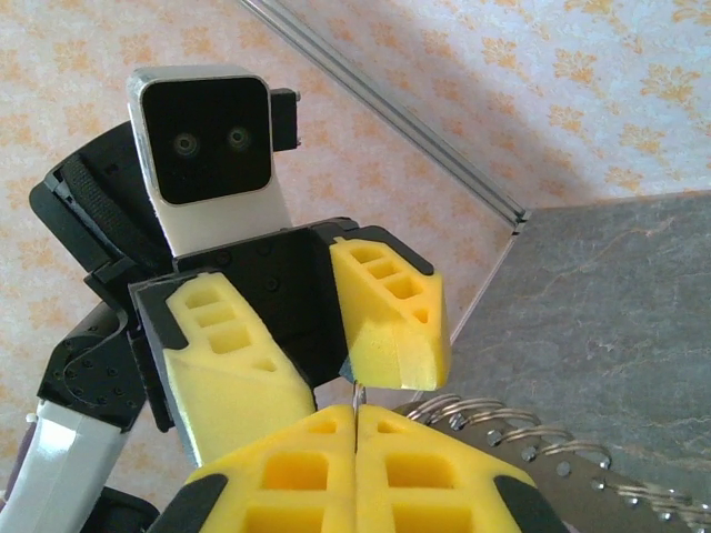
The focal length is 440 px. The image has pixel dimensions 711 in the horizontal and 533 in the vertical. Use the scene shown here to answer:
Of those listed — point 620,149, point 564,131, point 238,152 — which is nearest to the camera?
point 238,152

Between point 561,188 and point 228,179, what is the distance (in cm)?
68.0

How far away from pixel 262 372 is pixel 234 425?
0.015 meters

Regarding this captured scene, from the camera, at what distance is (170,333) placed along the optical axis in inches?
4.36

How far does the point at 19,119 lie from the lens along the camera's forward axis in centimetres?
64.9

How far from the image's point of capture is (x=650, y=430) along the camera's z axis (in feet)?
1.342

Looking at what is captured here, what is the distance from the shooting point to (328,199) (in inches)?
31.09

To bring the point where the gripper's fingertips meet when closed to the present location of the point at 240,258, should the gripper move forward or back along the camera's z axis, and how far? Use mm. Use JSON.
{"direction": "forward", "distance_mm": 68}

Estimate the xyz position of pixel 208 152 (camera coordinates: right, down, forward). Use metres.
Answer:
(-0.052, -0.038, 0.150)

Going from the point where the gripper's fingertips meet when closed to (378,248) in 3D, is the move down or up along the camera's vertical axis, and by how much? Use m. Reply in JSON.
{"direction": "up", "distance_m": 0.040}

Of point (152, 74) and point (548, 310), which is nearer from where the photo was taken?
point (152, 74)

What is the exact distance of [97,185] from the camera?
0.199 metres

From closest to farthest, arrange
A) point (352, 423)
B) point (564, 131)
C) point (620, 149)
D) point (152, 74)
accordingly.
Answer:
1. point (352, 423)
2. point (152, 74)
3. point (620, 149)
4. point (564, 131)

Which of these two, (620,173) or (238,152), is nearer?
(238,152)

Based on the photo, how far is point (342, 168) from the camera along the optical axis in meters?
0.791

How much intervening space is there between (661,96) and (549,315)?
11.88 inches

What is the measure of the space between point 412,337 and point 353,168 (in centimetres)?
70.0

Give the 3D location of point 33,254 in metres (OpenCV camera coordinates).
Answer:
(-0.506, -0.012, 0.667)

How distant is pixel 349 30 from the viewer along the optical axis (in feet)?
2.200

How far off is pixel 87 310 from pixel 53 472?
1.515ft

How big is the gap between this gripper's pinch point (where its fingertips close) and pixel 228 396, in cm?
3.3

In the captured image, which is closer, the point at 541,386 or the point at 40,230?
the point at 541,386

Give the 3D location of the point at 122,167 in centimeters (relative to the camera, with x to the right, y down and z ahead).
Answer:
(-11.1, -4.5, 20.2)

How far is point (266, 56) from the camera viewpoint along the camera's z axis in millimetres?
738

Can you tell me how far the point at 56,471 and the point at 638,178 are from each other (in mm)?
695

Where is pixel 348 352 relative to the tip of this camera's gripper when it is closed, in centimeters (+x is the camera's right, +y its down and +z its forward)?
(-0.5, 0.0, 7.7)

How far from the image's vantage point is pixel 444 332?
124 mm
